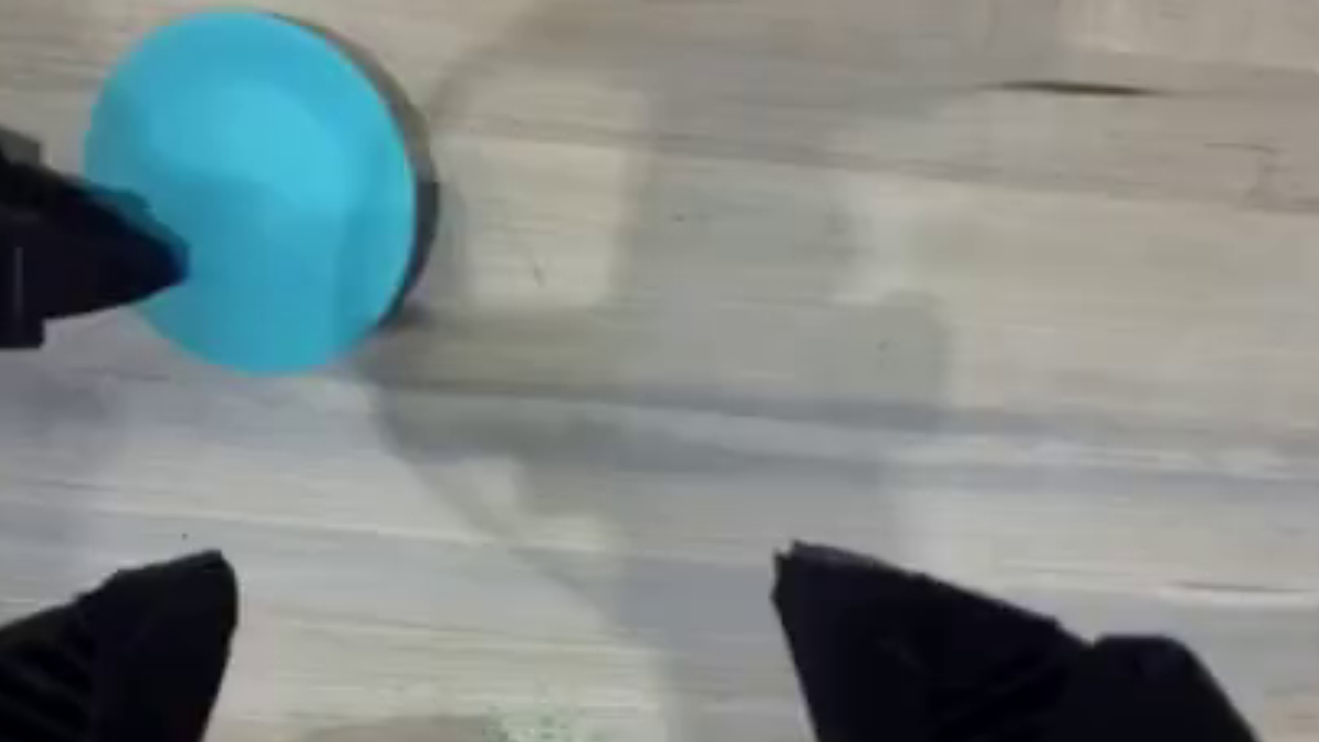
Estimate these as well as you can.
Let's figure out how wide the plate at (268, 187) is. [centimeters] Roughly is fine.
9 centimeters

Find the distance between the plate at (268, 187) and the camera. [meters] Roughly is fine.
0.39 meters

